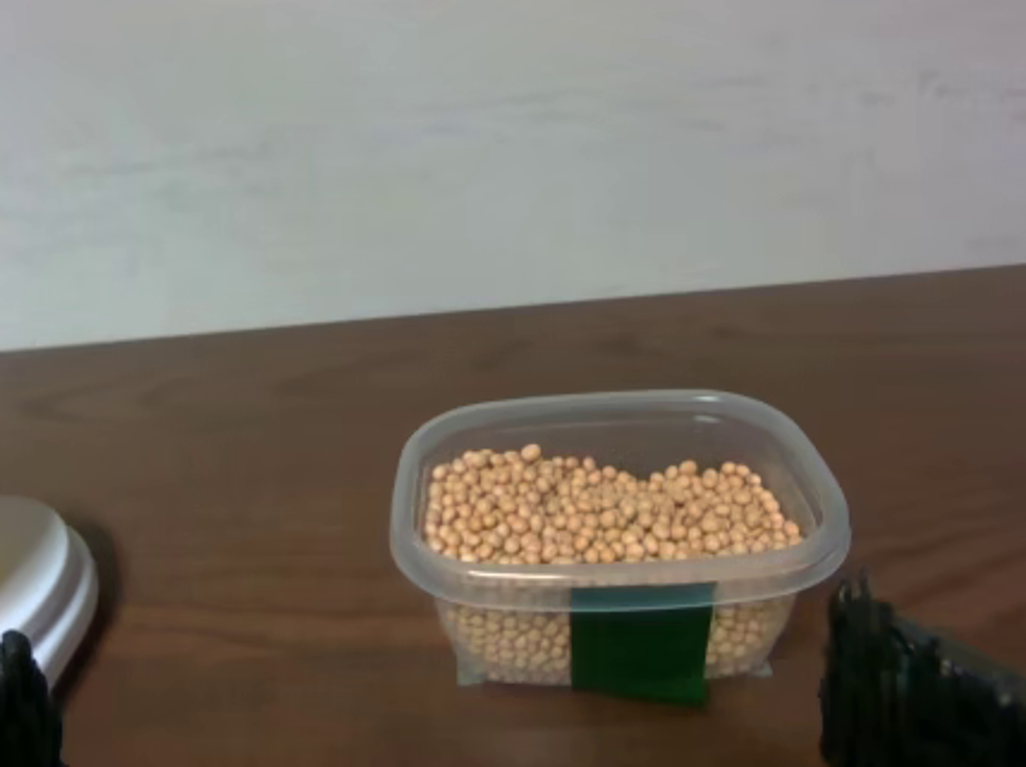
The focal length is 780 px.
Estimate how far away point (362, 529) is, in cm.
39.6
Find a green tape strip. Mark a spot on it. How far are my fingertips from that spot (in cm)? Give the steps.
Where the fingertips would meet: pixel (410, 702), depth ≈ 9.5 cm
Green tape strip: pixel (639, 648), depth ≈ 27.2 cm
Forward = object depth - fingertip depth = 27.2 - 9.5 = 17.7 cm
Right of the fingertips ≈ 8.0 cm
Down from the fingertips ≈ 4.7 cm
Straight-line distance = √(forward² + right² + down²) = √(17.7² + 8.0² + 4.7²) = 20.0 cm
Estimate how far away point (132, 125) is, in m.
0.559
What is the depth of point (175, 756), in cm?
29.3
